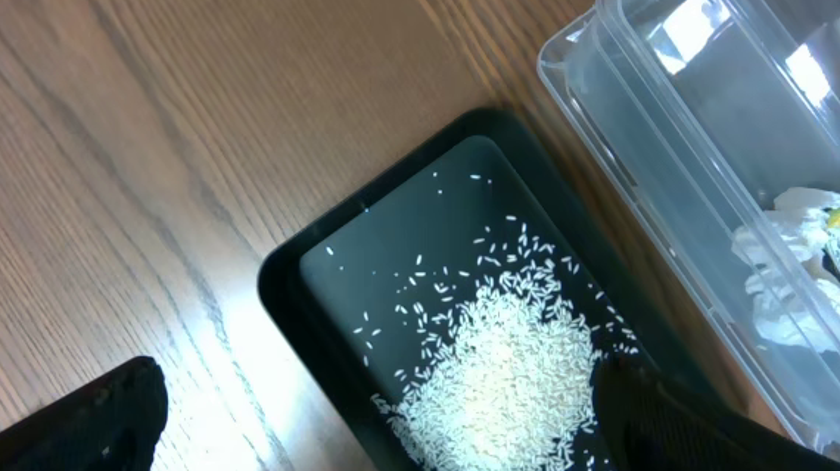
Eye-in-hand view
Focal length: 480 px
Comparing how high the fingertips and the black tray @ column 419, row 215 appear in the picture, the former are lower.
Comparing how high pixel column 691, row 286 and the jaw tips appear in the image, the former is higher.
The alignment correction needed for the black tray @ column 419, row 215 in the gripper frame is 3.0 centimeters to the right and 7.2 centimeters down.
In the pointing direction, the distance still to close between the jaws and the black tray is 21.7 centimeters.
